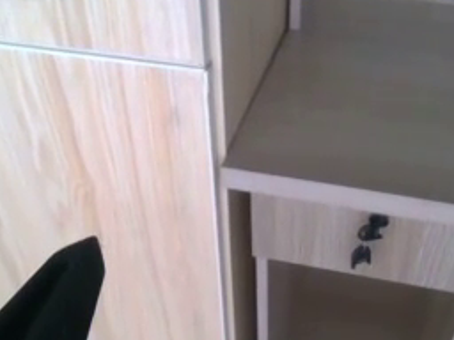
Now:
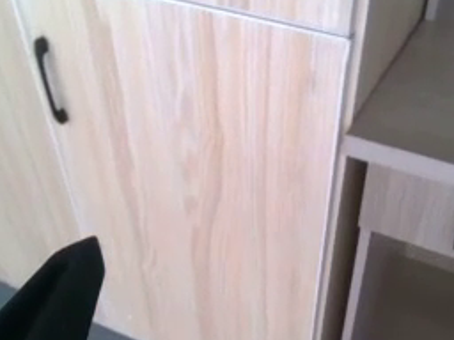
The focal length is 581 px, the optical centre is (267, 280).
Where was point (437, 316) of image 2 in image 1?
[352, 318]
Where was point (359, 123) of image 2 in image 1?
[234, 152]
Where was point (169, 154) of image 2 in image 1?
[37, 207]
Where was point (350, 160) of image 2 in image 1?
[231, 192]
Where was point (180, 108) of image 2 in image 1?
[38, 159]
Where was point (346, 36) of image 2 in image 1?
[202, 66]
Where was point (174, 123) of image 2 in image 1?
[36, 174]
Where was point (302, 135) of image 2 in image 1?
[176, 172]
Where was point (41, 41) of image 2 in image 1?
out of view
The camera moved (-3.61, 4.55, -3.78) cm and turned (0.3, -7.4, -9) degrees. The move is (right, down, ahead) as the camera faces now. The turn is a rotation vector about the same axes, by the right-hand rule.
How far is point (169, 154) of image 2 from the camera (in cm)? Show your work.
In image 1: (37, 207)
Lens distortion: small
Corrected for the turn = (37, 207) rotated by (-0.3, 7.4, 9) degrees = (133, 185)
Parallax in x = 133 - 169 = -36 px
Pixels from centre = 133 - 267 = -134 px
Depth = (focal length × move right - pixels from centre × move ahead) / parallax = (581 × (-3.61) - (-134) × (-3.78)) / (-36) = (-2097.41 - 506.52) / (-36) = -2603.93 / (-36) = 72.3 cm
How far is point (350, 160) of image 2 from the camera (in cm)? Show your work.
In image 1: (231, 192)
Lens distortion: small
Corrected for the turn = (231, 192) rotated by (-0.3, 7.4, 9) degrees = (320, 196)
Parallax in y = 196 - 160 = 36 px
Pixels from centre = 196 - 280 = -84 px
Depth = (focal length × move down - pixels from centre × move ahead) / parallax = (581 × 4.55 - (-84) × (-3.78)) / 36 = (2643.55 - 317.52) / 36 = 2326.03 / 36 = 64.6 cm
